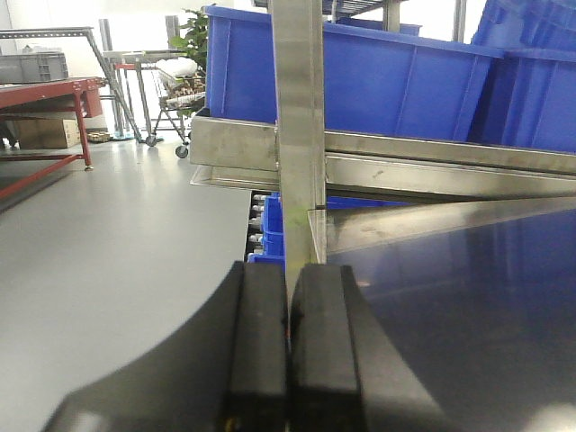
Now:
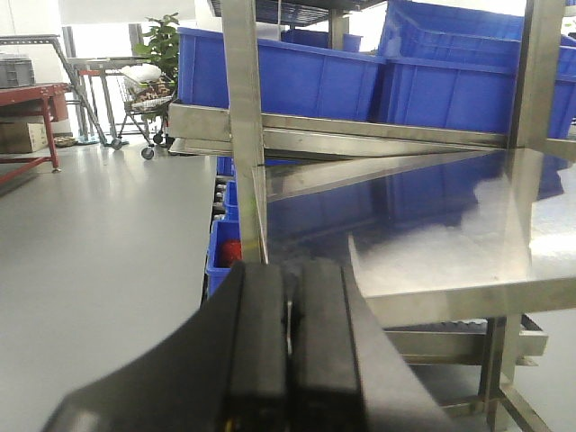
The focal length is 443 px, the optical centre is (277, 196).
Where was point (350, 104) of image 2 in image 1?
[447, 118]
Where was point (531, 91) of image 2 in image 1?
out of view
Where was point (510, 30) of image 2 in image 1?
out of view
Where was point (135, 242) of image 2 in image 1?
[163, 256]
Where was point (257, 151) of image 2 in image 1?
[316, 187]
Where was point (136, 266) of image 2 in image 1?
[162, 287]
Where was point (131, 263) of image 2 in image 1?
[157, 282]
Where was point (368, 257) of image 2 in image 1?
out of view
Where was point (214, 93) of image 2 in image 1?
[255, 101]
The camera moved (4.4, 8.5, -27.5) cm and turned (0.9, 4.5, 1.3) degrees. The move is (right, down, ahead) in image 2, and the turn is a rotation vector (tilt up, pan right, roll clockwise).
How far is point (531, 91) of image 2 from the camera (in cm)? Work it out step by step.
Same point in image 1: out of view, so can't triangulate
Depth ≈ 95.6 cm
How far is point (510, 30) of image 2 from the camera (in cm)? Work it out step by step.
Same point in image 1: out of view, so can't triangulate
Depth ≈ 111.1 cm
